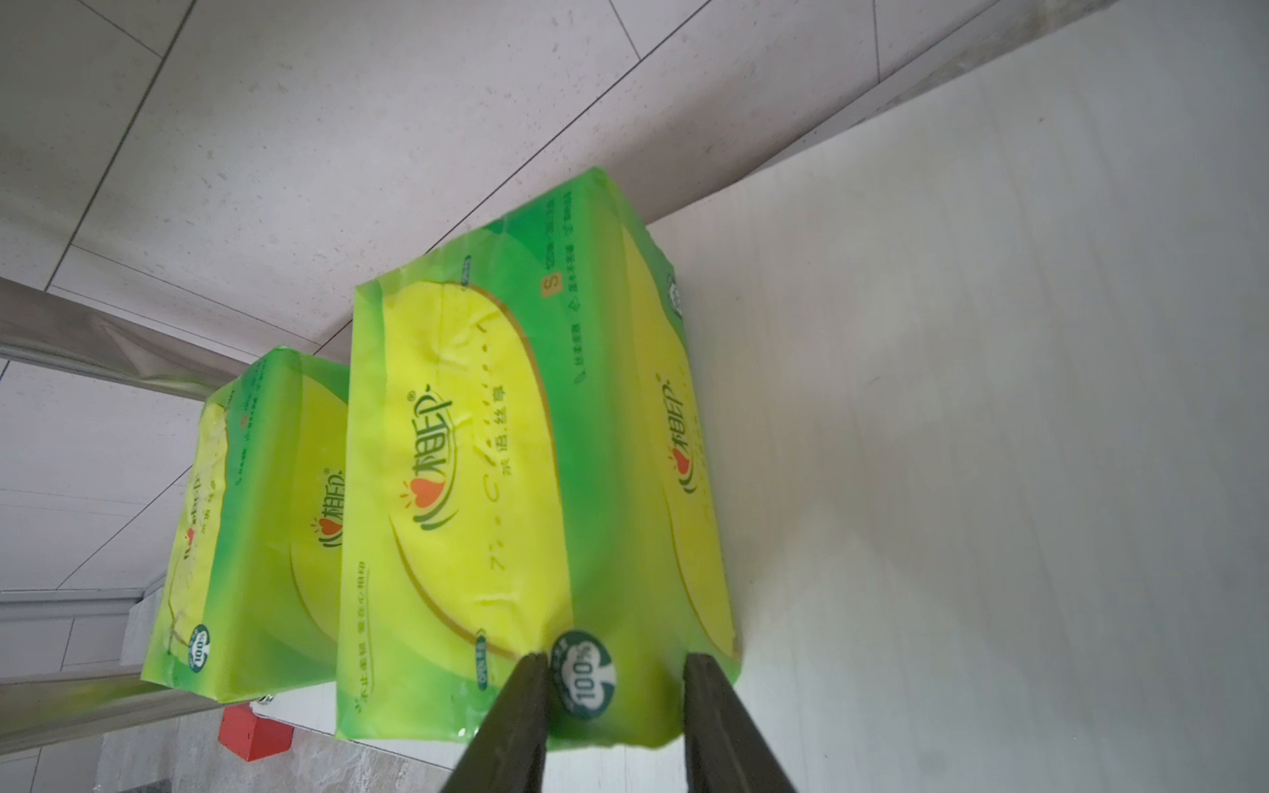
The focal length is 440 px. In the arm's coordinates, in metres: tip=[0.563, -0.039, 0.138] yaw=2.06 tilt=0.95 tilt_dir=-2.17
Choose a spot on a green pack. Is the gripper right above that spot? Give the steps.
Green pack: at (523, 466)
Where the gripper would land: (617, 673)
Gap right in the image ≈ -0.016 m
Gap up in the image ≈ 0.041 m
Image right, in the arm's axes = (cos(yaw), sin(yaw)) = (cos(2.06), sin(2.06)) = (-0.470, 0.883)
Image up, in the arm's axes = (-sin(yaw), cos(yaw)) = (-0.883, -0.470)
Move = gap right * image right + gap up * image up = -0.016 * (-0.470, 0.883) + 0.041 * (-0.883, -0.470) = (-0.029, -0.033) m
Goal = tip + move = (0.563, -0.039) + (-0.029, -0.033) = (0.534, -0.072) m
Length of the move = sqrt((-0.029)^2 + (-0.033)^2) = 0.044 m
Lined up (within 0.02 m)? 0.044 >= 0.02, so no
